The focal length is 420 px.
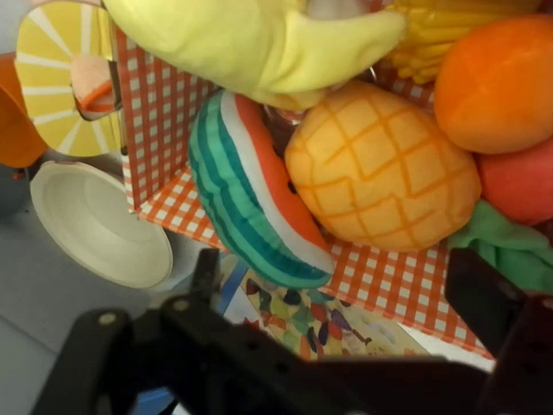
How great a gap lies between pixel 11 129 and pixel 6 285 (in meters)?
0.218

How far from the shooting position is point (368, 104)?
0.706 feet

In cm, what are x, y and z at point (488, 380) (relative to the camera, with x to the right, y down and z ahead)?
(3.9, 3.2, 8.1)

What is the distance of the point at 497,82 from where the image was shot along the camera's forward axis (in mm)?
188

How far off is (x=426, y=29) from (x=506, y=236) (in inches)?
4.29

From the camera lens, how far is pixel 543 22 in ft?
0.608

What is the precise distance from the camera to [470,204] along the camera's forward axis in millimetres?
219

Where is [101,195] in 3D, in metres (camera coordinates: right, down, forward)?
(-0.176, -0.012, 0.414)

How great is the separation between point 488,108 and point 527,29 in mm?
34

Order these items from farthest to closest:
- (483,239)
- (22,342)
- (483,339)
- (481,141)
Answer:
(22,342) → (483,239) → (481,141) → (483,339)

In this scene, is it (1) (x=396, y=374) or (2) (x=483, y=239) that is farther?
(2) (x=483, y=239)

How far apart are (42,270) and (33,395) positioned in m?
0.137

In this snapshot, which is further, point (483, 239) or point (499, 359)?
point (483, 239)

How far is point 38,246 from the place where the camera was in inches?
19.37

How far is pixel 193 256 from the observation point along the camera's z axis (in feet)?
1.400

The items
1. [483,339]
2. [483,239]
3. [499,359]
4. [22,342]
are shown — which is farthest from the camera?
[22,342]

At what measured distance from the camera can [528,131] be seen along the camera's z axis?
192mm

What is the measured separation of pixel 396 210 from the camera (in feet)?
0.684

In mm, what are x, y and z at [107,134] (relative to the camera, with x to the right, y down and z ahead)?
(-87, -38, 212)

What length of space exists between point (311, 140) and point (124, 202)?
0.850 feet

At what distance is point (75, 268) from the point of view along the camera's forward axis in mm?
496

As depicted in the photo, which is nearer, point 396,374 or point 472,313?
point 396,374

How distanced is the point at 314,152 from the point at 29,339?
1.342 feet
